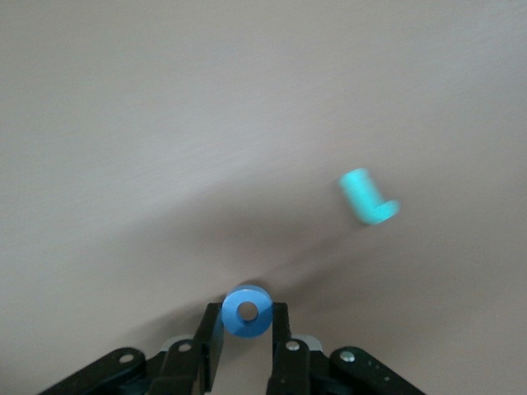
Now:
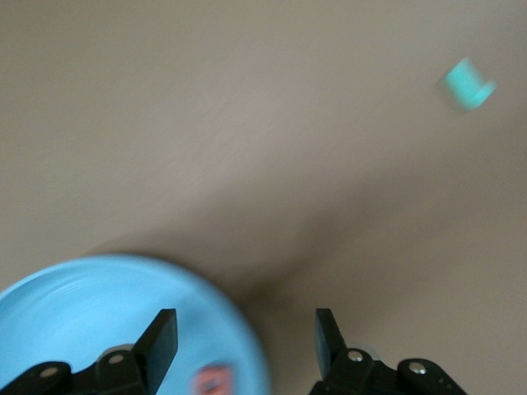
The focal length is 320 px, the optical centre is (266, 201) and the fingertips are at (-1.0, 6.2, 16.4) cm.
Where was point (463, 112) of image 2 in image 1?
[363, 224]
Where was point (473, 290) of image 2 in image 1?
out of view
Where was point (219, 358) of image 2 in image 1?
out of view
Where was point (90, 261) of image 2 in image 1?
out of view
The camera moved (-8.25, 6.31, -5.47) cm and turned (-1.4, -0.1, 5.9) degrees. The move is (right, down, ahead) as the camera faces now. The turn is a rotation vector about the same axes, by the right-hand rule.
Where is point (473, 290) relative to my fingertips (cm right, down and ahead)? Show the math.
Same point in image 1: out of view, so can't triangulate
Estimated depth ≈ 24.2 cm
Right of the camera ≈ 15.8 cm
Down from the camera ≈ 6.9 cm
Offset = (right, down, depth) - fingertips = (15.8, 6.9, 24.2) - (-1.0, 6.2, 16.4) = (16.8, 0.7, 7.8) cm
If I closed now, would that point be between the fingertips? no
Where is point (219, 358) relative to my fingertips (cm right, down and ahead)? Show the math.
Same point in image 1: out of view, so can't triangulate
Estimated depth ≈ 22.0 cm
Right of the camera = (x - centre x) × depth / focal length = (219 - 266) × 22.0 / 320 = -3.2 cm
Down from the camera = (y - centre y) × depth / focal length = (358 - 201) × 22.0 / 320 = 10.8 cm
Offset = (right, down, depth) - fingertips = (-3.2, 10.8, 22.0) - (-1.0, 6.2, 16.4) = (-2.2, 4.6, 5.6) cm
If I closed now, would that point be between the fingertips? no
